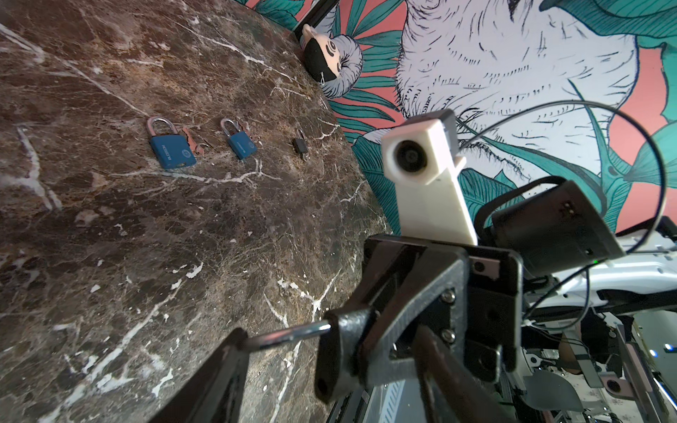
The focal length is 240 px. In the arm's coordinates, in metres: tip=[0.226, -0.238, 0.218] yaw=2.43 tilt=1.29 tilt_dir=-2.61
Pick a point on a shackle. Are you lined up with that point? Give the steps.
Shackle: at (289, 334)
Where the gripper would land if lowered vertically: (329, 341)
Offset right in the image ≈ -0.016 m
Offset up in the image ≈ 0.001 m
Image right, in the arm's axes = (cos(yaw), sin(yaw)) = (cos(2.43), sin(2.43)) = (-0.757, 0.653)
Image up, in the arm's axes = (-sin(yaw), cos(yaw)) = (-0.653, -0.757)
Move = offset right · image right + offset up · image up = -0.016 · (-0.757, 0.653) + 0.001 · (-0.653, -0.757) = (0.011, -0.011) m
Goal = tip + move = (0.226, -0.238) + (0.011, -0.011) = (0.237, -0.249) m
Length of the move = √(0.011² + (-0.011)²) = 0.016 m
Lined up (within 0.02 m)? 0.016 < 0.02, so yes
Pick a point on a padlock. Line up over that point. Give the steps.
Padlock: at (243, 145)
Where the gripper would land if lowered vertically: (329, 341)
Offset right in the image ≈ 0.008 m (as if seen from straight overhead; perspective puts the point's pixel left of the landing spot)
Offset up in the image ≈ 0.279 m
Image right, in the arm's axes = (cos(yaw), sin(yaw)) = (cos(2.43), sin(2.43)) = (-0.757, 0.653)
Image up, in the arm's axes = (-sin(yaw), cos(yaw)) = (-0.653, -0.757)
Move = offset right · image right + offset up · image up = 0.008 · (-0.757, 0.653) + 0.279 · (-0.653, -0.757) = (-0.188, -0.206) m
Goal = tip + move = (0.226, -0.238) + (-0.188, -0.206) = (0.038, -0.444) m
Length of the move = √((-0.188)² + (-0.206)²) = 0.279 m
Lined up already (within 0.02 m)? 0.279 ≥ 0.02, so no
